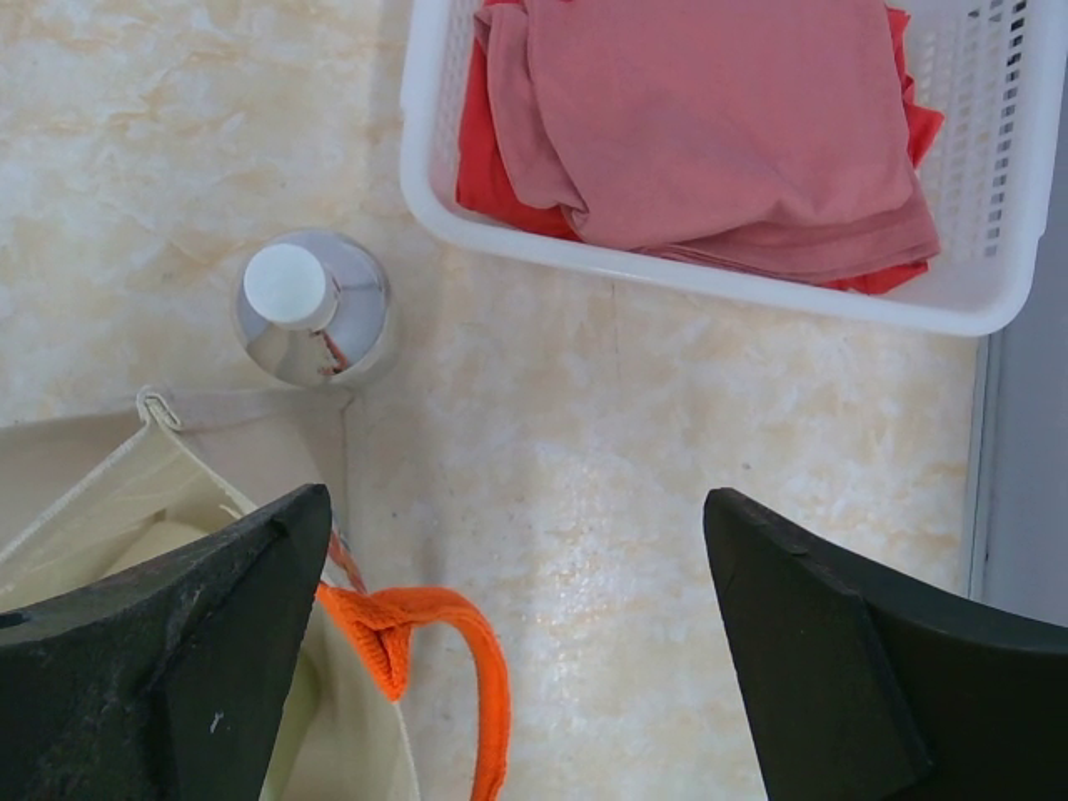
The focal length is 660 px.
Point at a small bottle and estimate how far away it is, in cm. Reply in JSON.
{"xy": [312, 292], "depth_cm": 24.7}
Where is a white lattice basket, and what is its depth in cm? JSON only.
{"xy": [985, 57], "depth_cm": 39.2}
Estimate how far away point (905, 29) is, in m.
0.432
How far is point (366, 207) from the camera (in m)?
0.413
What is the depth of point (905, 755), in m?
0.072
